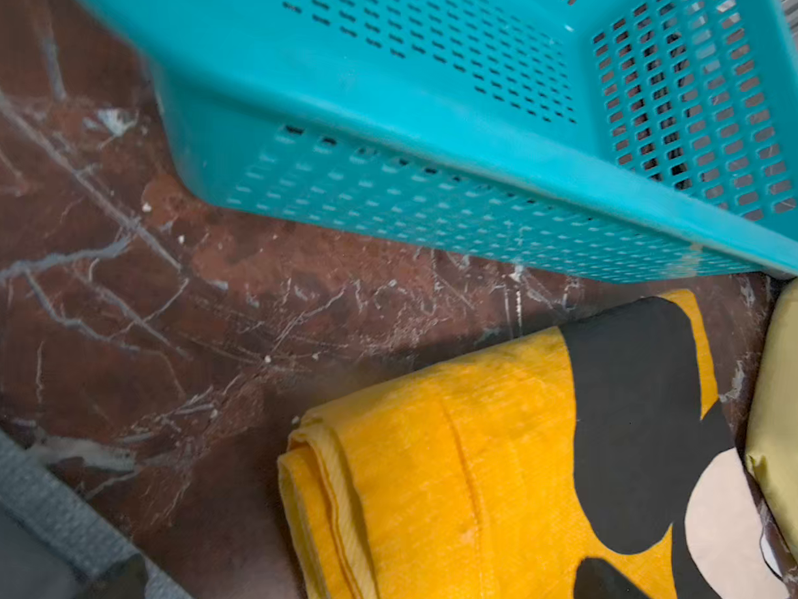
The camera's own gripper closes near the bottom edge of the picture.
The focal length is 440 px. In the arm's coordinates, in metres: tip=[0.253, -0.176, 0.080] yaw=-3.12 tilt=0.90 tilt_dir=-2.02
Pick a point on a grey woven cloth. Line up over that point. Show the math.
Grey woven cloth: at (3, 473)
Going straight down, the gripper lands at: (257, 541)
Offset right in the image: about -0.075 m
Offset up in the image: about 0.021 m
Image right, in the arm's axes = (cos(yaw), sin(yaw)) = (cos(-3.12), sin(-3.12)) = (-1.000, -0.022)
Image up, in the arm's axes = (-sin(yaw), cos(yaw)) = (0.022, -1.000)
Move = offset right * image right + offset up * image up = -0.075 * (-1.000, -0.022) + 0.021 * (0.022, -1.000) = (0.075, -0.019) m
New position = tip + move = (0.253, -0.176) + (0.075, -0.019) = (0.328, -0.195) m
Length of the move = sqrt(0.075^2 + (-0.019)^2) = 0.077 m
Lined up before moving (within 0.02 m)? 0.077 >= 0.02, so no
